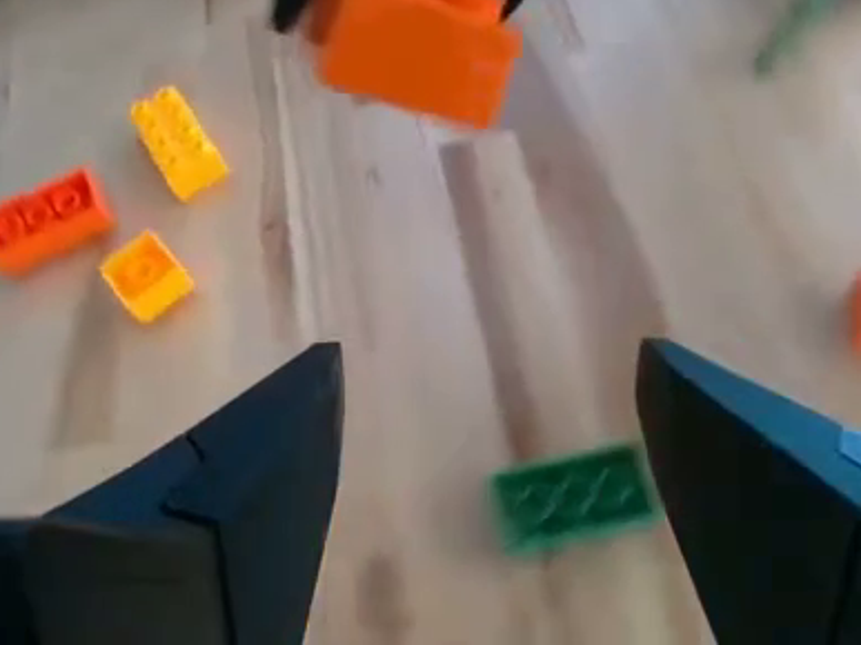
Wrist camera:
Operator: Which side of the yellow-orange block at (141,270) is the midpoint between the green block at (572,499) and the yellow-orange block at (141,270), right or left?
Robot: Right
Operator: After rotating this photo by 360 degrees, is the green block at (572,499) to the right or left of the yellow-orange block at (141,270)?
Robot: Right
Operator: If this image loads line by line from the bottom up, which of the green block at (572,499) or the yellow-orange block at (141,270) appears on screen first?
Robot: The green block
